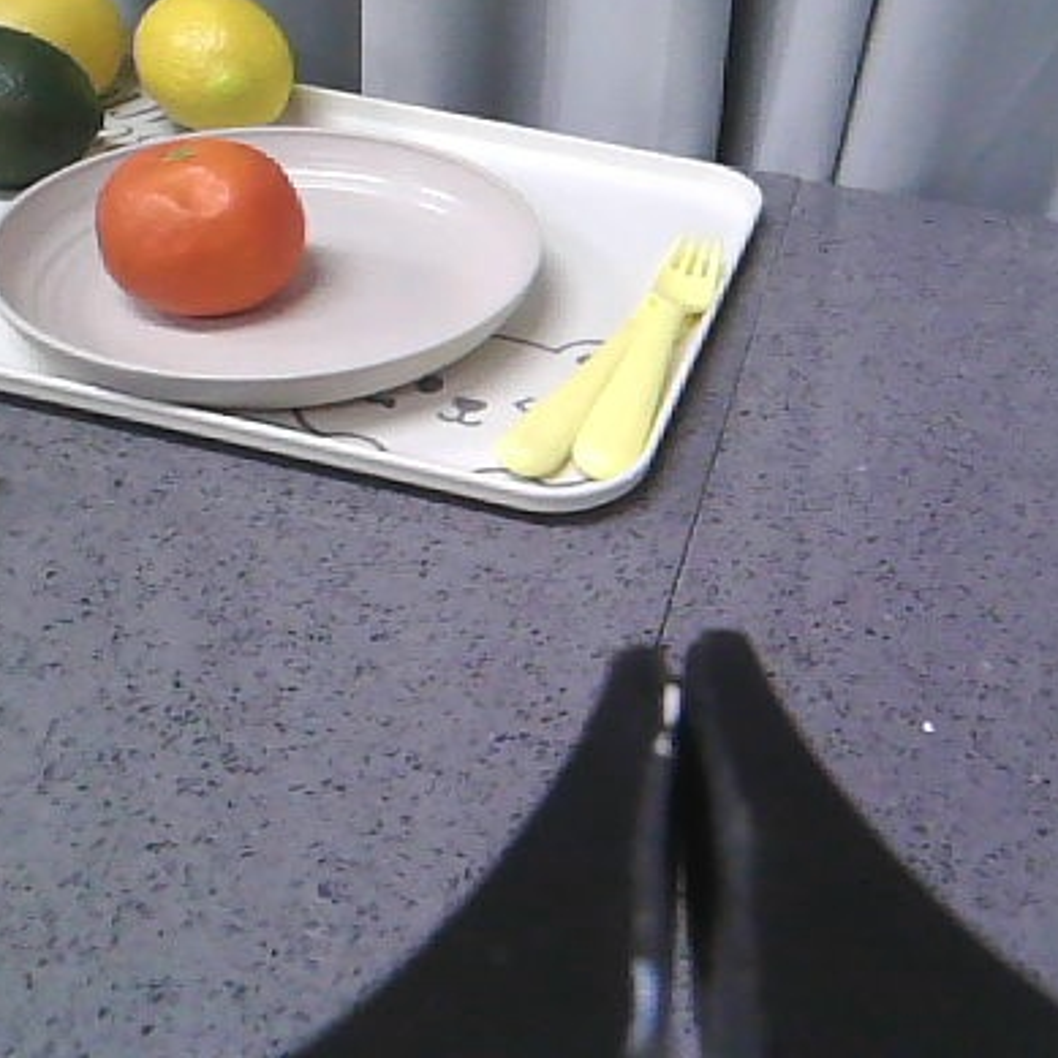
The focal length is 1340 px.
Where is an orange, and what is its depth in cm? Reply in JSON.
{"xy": [199, 216], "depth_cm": 46.1}
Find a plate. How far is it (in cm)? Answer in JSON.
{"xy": [422, 243], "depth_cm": 56.0}
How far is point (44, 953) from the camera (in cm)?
28.8
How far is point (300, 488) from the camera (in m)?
0.427
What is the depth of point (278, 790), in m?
0.328
